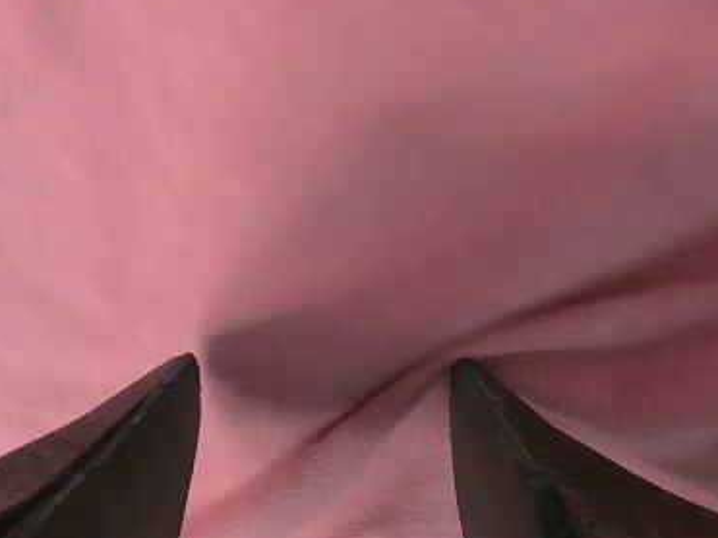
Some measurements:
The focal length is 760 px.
**Work out how far point 705,57 is from point 208,97. [mm] Roughly is fine.**
about 81 mm

**How far would I have to move to get from point 478,368 to point 180,180 in a straight line? [mm] Roughly is fine.**
about 65 mm

**Say the depth of point 478,368. [mm] Roughly is fine.**
about 136 mm

**depth of point 180,180
[mm] Roughly is fine.**
about 141 mm

